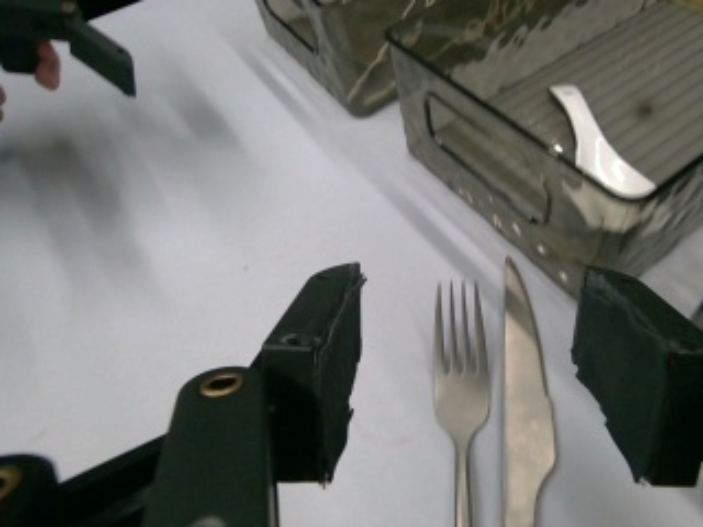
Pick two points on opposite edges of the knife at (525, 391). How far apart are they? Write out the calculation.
Real size ≈ 1.7 cm
Opposite edges: (504, 391), (545, 391)
Size in the image = 545 - 504 = 41 px
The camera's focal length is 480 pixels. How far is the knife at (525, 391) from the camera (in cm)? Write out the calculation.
Distance = focal length · real size / size in the image = 480 · 1.7 / 41 = 19.9 cm
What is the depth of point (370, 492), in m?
0.187
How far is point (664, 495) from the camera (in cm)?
17.4
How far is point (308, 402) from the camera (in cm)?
7.0
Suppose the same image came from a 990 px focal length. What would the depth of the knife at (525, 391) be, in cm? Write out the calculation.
Distance = focal length · real size / size in the image = 990 · 1.7 / 41 = 41.0 cm
